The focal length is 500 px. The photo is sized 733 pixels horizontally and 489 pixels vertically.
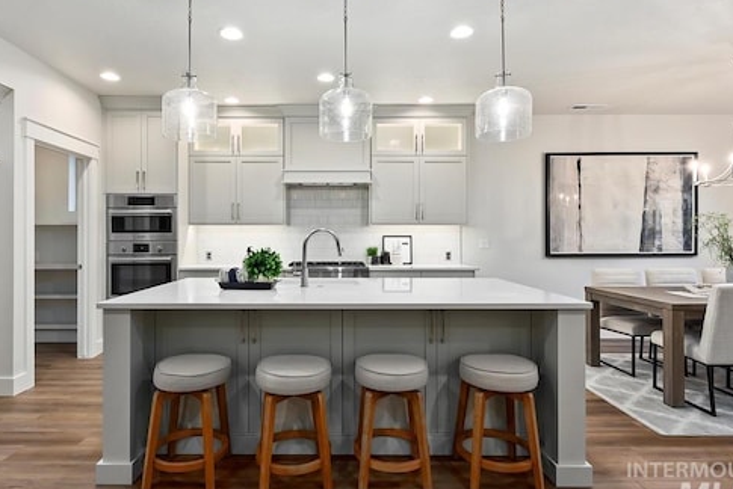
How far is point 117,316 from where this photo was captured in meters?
2.31

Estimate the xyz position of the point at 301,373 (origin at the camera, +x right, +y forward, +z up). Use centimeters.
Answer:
(-29, 222, -57)

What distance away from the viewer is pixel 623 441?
302 centimetres

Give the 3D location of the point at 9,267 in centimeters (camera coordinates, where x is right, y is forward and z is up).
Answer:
(-263, 352, -17)

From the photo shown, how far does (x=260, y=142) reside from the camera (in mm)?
5281

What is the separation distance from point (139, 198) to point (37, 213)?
1.24m

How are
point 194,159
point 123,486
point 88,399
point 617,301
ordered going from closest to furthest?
point 123,486 → point 88,399 → point 617,301 → point 194,159

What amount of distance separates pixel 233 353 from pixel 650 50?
3.67 m

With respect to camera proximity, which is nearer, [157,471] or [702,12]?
[157,471]

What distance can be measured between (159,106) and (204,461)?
381 centimetres

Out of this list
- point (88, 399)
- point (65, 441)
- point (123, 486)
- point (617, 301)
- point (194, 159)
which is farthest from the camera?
point (194, 159)

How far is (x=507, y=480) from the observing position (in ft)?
8.13

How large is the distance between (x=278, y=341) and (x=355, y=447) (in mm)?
651

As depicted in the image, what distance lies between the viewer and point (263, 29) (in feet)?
10.8

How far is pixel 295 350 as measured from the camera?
8.66ft

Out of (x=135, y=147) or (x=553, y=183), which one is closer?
(x=135, y=147)

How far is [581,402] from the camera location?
2444 mm

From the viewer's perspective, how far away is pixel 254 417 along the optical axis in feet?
8.74

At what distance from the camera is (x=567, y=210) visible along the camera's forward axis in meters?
5.82

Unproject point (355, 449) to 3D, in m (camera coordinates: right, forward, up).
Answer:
(-0.06, 2.50, -1.01)

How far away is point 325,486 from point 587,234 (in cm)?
458

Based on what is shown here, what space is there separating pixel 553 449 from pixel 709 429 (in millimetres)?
1420

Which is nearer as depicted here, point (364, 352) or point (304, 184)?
point (364, 352)
